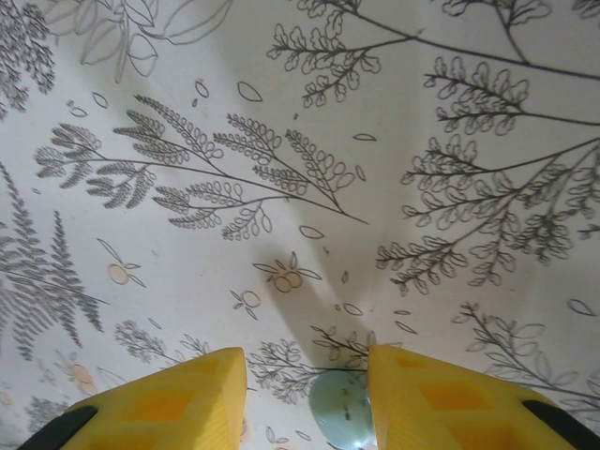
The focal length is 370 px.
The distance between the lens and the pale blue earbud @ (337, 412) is 3.9 in.
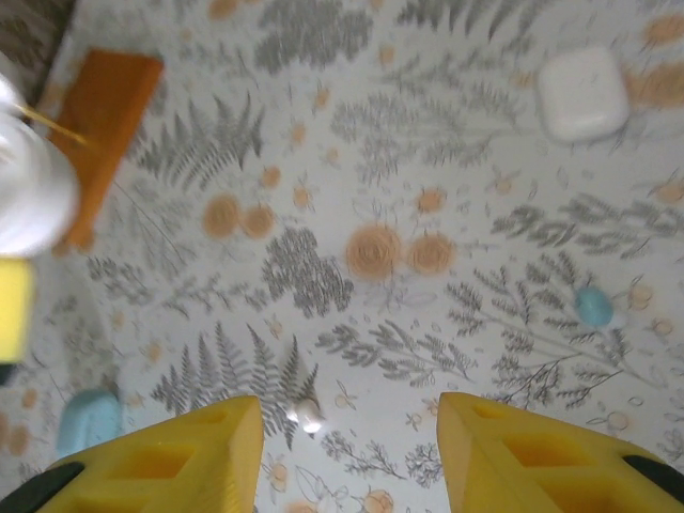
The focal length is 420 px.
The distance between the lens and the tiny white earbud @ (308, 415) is 10.9 in.
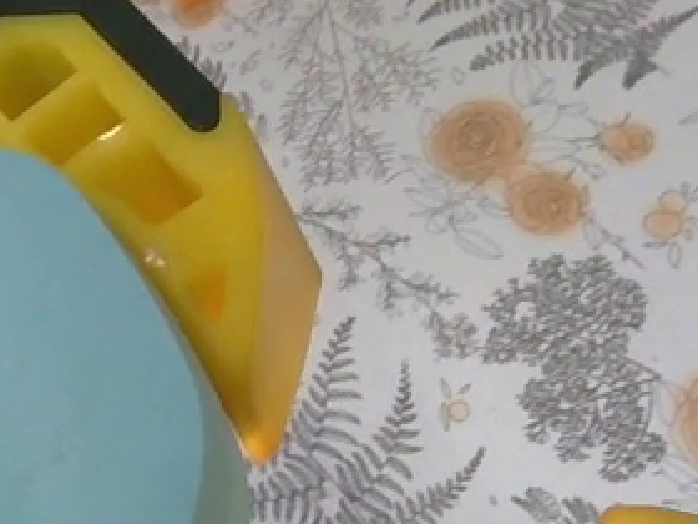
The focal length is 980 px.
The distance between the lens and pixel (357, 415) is 14.8 in.
